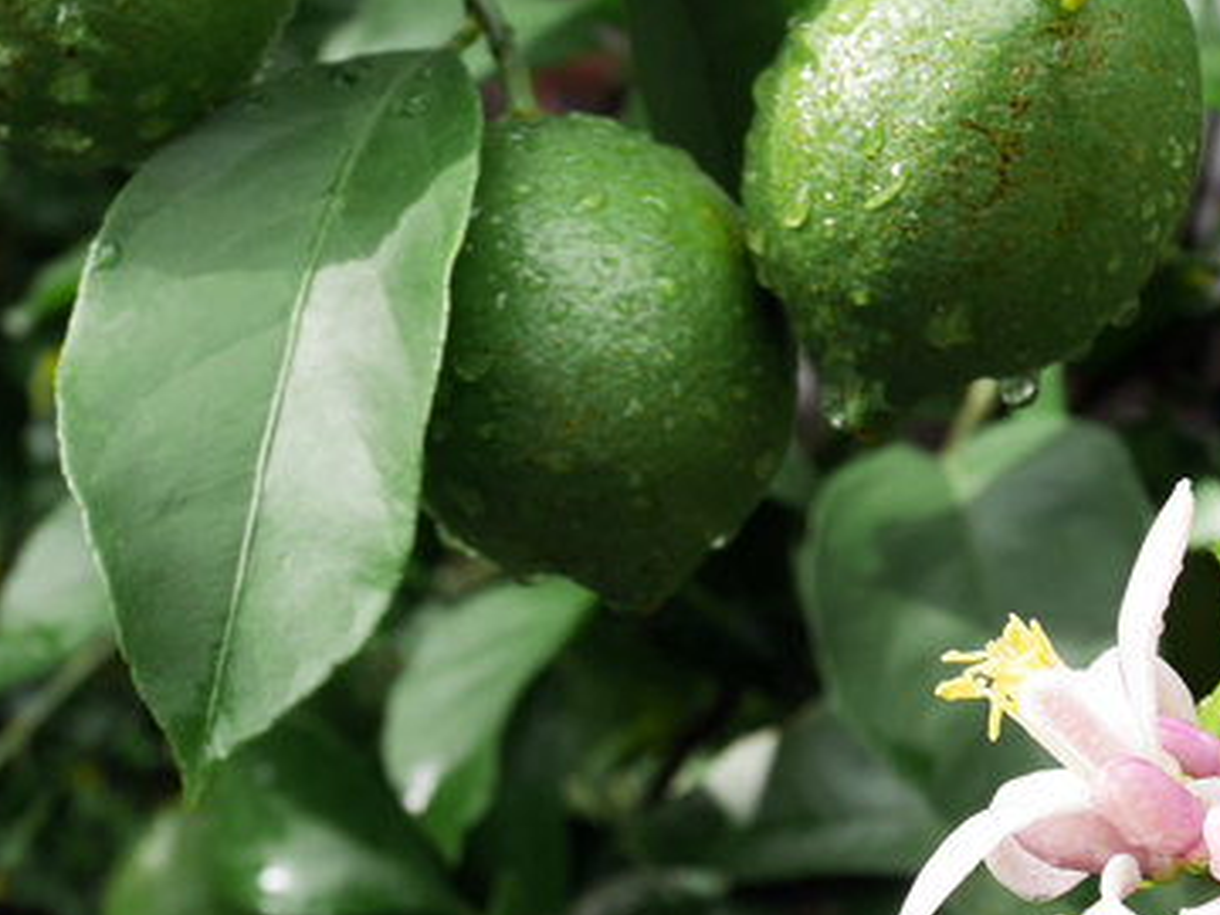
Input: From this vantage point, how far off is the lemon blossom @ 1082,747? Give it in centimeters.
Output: roughly 24.8 cm
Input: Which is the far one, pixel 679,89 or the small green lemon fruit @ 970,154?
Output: pixel 679,89
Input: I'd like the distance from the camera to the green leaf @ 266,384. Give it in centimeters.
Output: roughly 29.0 cm
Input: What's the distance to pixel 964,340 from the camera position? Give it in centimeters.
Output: roughly 29.8 cm
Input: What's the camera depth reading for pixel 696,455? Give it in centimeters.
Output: roughly 30.5 cm
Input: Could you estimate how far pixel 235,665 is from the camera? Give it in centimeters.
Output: roughly 28.2 cm
